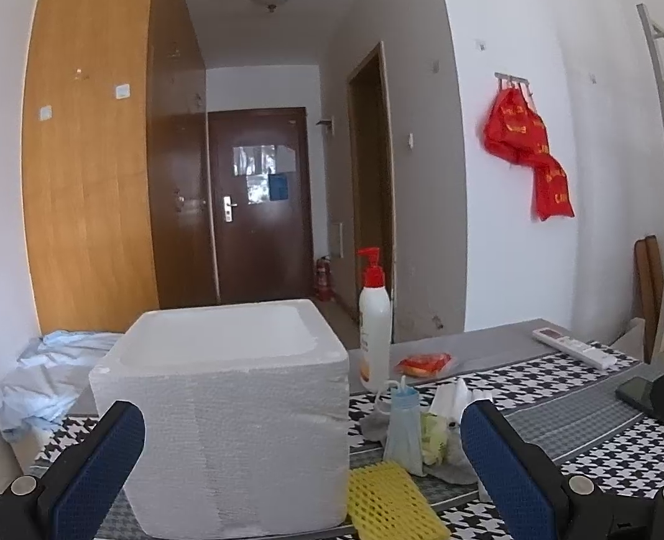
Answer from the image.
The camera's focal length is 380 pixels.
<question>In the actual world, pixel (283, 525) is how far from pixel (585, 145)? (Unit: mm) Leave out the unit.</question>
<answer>2098</answer>
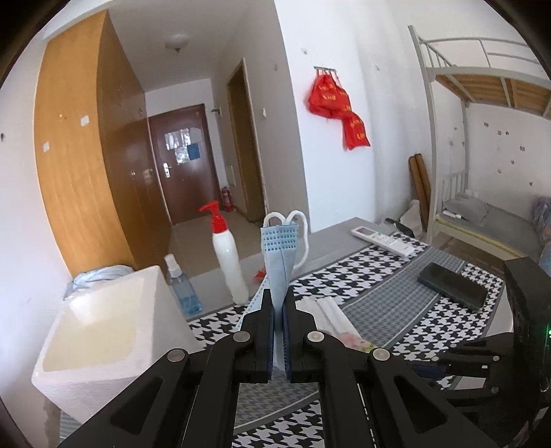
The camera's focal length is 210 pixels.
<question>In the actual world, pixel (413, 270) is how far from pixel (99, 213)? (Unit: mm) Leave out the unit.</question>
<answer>1532</answer>
